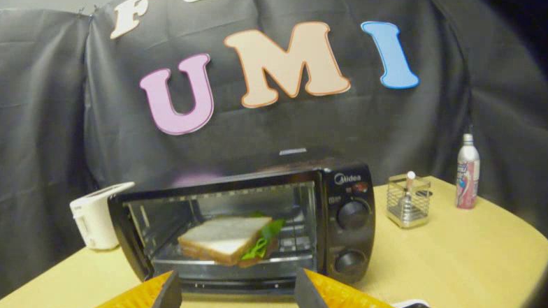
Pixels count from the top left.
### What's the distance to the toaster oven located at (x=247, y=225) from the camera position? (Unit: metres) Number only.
0.303

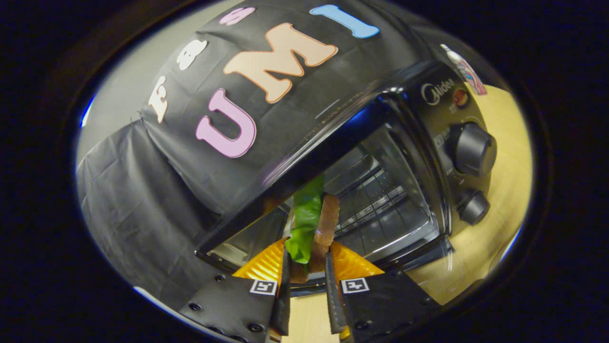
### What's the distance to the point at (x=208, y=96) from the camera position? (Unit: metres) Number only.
0.478

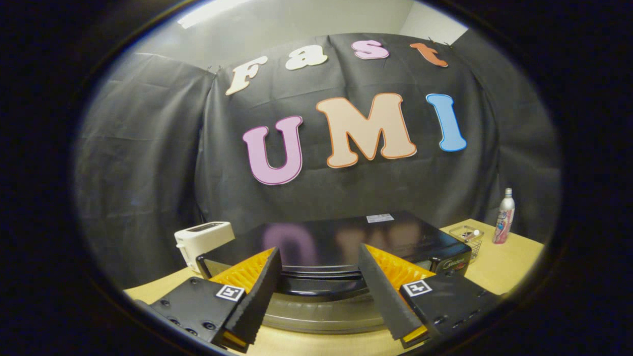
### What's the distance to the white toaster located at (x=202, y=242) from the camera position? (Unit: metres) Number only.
0.384

